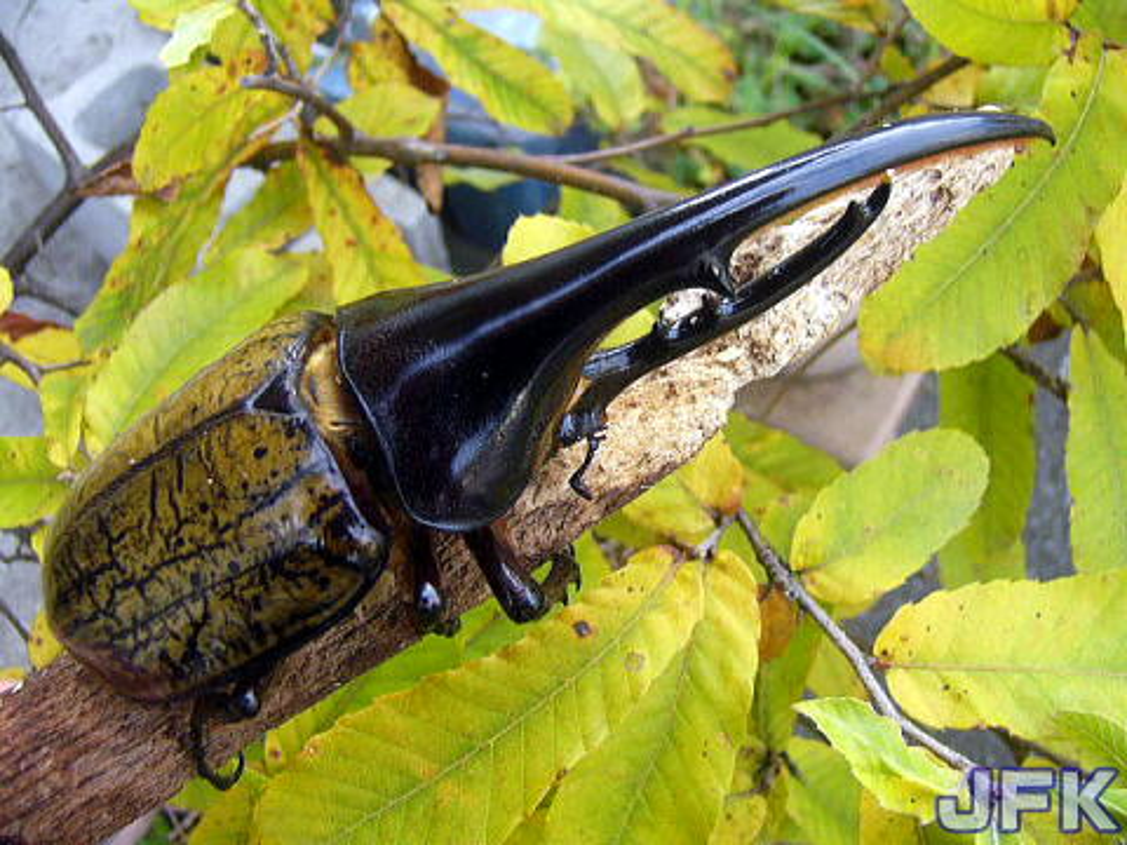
What depth does the camera see the hercules beetle at in millimeters?
192
Measure the hercules beetle for me, longest side. (in millimeters)
135
Could you tell me the width of the hercules beetle in millimeters?
44
